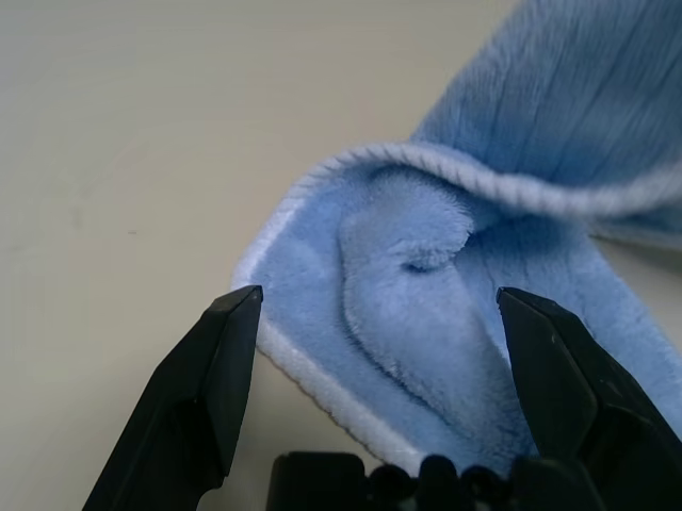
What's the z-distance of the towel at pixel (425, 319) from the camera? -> About 12.3 centimetres.
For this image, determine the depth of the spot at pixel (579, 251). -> About 13.6 centimetres.
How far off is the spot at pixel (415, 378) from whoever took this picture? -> About 11.8 centimetres.
